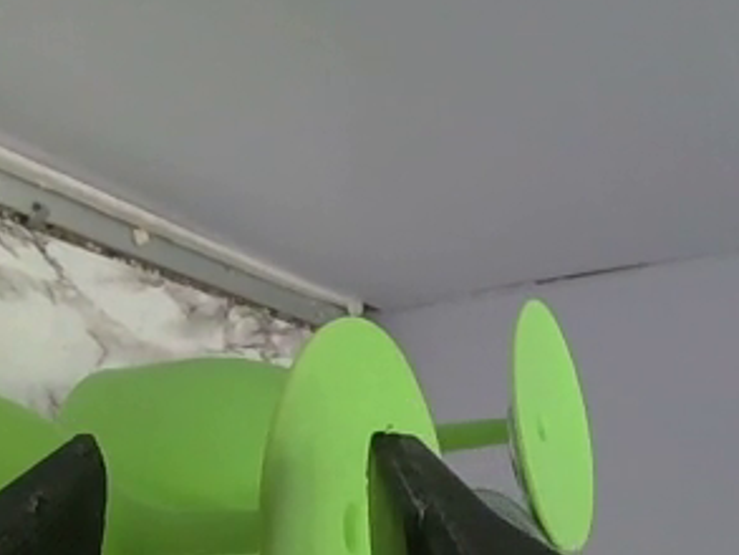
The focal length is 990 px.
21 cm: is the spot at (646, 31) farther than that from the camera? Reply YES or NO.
YES.
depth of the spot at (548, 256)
Approx. 70.5 cm.
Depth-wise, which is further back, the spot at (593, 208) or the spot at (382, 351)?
The spot at (593, 208).
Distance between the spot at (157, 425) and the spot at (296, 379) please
Approx. 17.5 cm.
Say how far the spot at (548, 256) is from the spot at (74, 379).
Approx. 36.7 cm.
